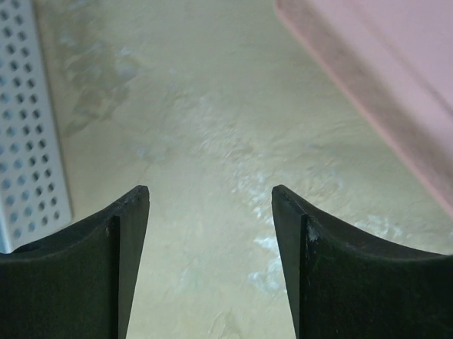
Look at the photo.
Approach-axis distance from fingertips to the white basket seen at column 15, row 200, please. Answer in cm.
About 5.5 cm.
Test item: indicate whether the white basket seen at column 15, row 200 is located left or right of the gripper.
Left.
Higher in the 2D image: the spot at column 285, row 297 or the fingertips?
The fingertips.
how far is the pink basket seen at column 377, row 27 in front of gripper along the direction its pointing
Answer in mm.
About 61 mm.
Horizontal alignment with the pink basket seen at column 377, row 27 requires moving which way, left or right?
Right.
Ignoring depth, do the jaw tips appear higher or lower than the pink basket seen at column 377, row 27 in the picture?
Lower.
